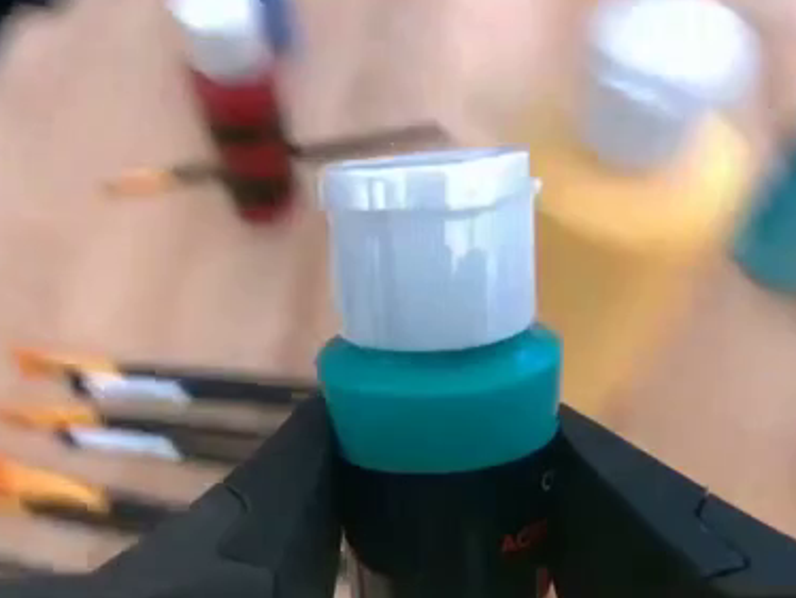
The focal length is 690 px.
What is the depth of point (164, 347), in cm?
28.3
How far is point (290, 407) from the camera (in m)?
0.268
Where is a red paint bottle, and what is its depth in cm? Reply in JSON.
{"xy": [216, 7], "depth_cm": 23.1}
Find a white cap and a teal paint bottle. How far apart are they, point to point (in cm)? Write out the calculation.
White cap: pixel (428, 209), depth ≈ 7.8 cm
Teal paint bottle: pixel (439, 367), depth ≈ 8.3 cm
Difference in the image plane ≈ 1.8 cm
Depth difference = 8.3 − 7.8 = 0.5 cm
Straight-line distance = √(difference in the image plane² + depth difference²) = √(1.8² + 0.5²) = 1.9 cm
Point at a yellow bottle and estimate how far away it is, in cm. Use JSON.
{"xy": [641, 173], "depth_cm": 13.9}
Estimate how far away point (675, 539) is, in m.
0.065
